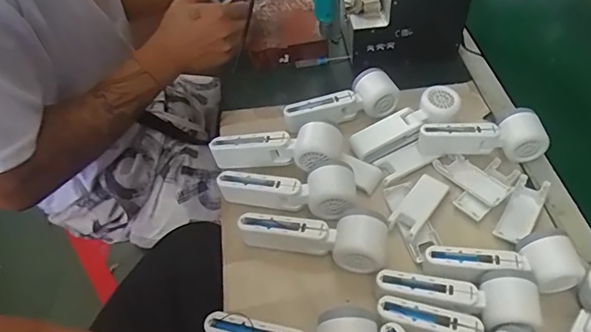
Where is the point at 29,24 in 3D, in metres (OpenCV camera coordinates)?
(-0.289, -0.157, 0.530)

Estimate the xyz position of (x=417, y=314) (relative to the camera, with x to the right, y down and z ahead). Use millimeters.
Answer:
(122, 148, 446)

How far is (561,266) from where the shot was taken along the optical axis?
458mm

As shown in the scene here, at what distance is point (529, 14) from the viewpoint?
1677mm

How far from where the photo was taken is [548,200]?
0.553 meters

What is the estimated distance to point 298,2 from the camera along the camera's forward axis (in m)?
0.797

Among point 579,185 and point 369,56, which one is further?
point 579,185

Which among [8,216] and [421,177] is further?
[8,216]

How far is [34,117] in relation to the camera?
0.551 meters

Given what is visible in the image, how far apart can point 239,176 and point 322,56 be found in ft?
0.959

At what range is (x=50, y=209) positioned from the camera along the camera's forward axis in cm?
80.2

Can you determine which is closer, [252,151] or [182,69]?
[252,151]

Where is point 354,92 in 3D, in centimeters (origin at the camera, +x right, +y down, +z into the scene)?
(8.6, -10.6, 64.5)

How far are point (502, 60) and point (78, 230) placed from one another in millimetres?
1666

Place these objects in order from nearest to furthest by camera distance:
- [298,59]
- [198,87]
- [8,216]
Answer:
[298,59], [198,87], [8,216]

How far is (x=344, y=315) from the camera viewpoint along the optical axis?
0.437m

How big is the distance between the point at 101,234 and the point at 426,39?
2.136 ft

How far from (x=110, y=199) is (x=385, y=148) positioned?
0.454m

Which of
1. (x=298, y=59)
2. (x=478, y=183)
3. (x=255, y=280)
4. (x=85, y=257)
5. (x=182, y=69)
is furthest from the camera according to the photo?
(x=85, y=257)

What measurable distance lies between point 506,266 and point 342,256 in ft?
0.575

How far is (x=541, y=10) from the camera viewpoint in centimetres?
165.7

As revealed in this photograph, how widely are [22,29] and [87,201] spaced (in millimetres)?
331

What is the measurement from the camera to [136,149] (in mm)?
801
